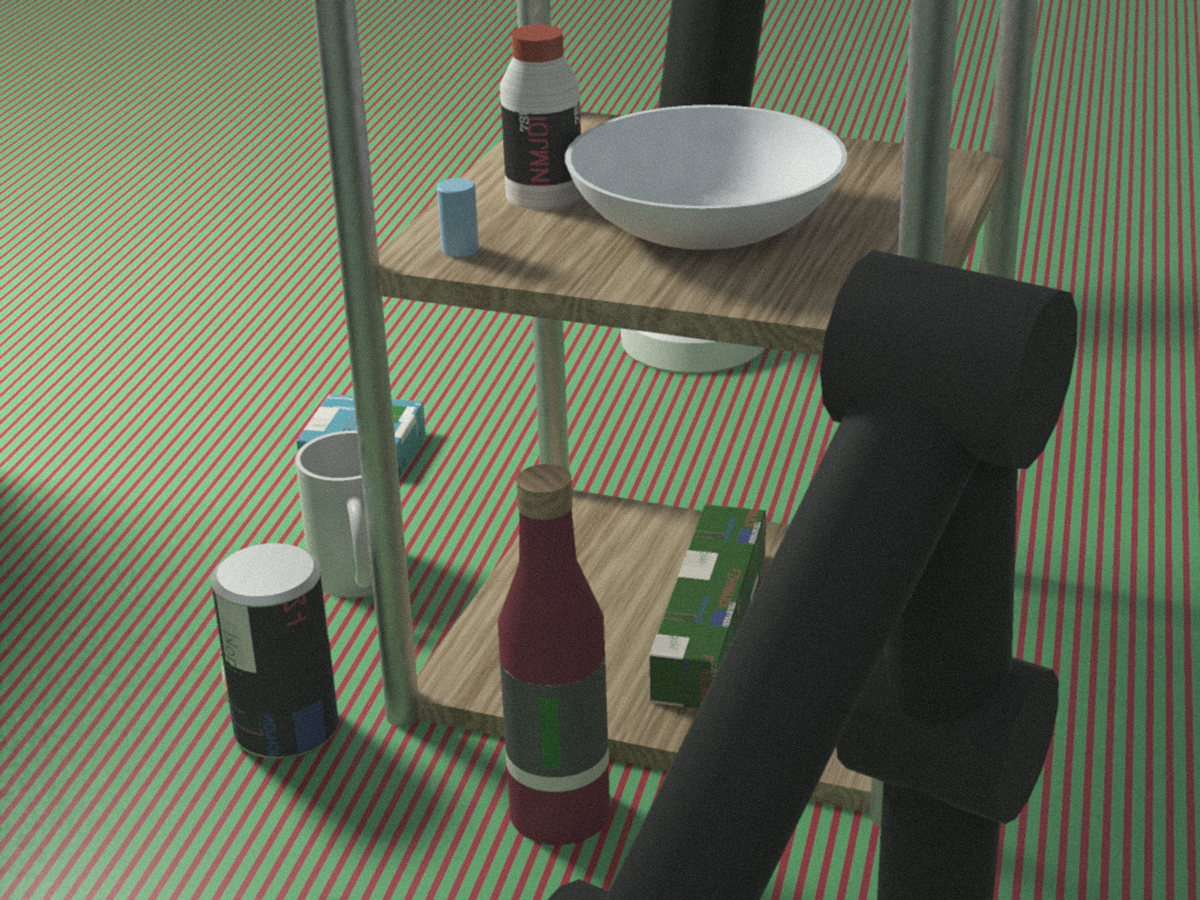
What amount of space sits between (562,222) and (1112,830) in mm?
478

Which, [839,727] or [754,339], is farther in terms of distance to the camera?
[754,339]

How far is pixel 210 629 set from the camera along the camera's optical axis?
135.1 centimetres

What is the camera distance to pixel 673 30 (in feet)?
5.129

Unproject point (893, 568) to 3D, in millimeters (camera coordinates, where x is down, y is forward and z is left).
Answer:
(47, 784, -117)

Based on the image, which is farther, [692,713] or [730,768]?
[692,713]

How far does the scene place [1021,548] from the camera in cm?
141.2

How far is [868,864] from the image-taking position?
1.128 metres

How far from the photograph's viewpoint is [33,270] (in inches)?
74.18

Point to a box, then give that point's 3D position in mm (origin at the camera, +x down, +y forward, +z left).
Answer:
(707, 603), at (99, 1268, -69)

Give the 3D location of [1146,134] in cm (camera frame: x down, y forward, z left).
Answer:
(-33.8, 211.3, -58.6)

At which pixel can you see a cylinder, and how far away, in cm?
(458, 217), 110.2 cm

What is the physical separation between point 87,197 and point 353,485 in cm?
84.3

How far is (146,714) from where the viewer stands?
1.270m

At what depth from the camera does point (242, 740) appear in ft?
4.022

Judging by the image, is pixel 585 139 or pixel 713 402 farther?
pixel 713 402

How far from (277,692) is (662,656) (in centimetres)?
23.7

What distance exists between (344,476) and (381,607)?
0.721ft

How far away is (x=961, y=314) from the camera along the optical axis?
2.528 feet
